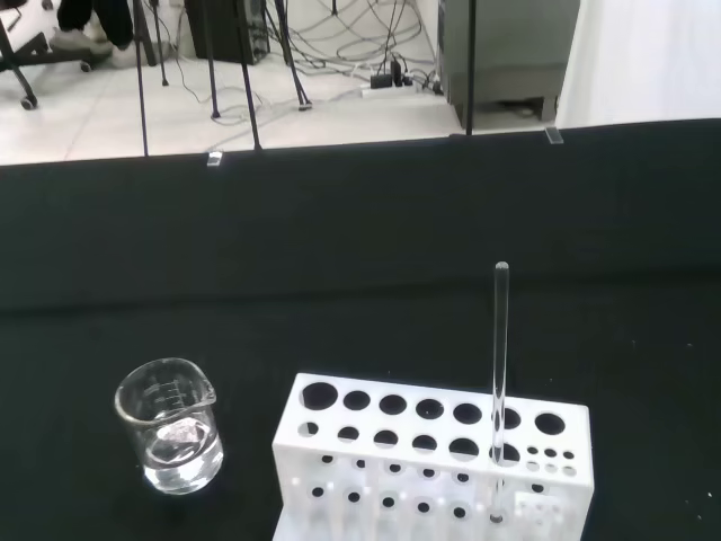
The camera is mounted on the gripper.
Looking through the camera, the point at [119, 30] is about 3091mm away.
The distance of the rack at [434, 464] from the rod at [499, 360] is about 96mm.
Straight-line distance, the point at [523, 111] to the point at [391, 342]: 2166mm.
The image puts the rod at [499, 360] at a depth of 443mm.
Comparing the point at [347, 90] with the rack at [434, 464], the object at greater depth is the point at [347, 90].
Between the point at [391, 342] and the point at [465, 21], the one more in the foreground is the point at [391, 342].
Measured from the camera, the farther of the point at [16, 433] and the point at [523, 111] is the point at [523, 111].
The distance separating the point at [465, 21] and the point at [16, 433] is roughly 2056mm.
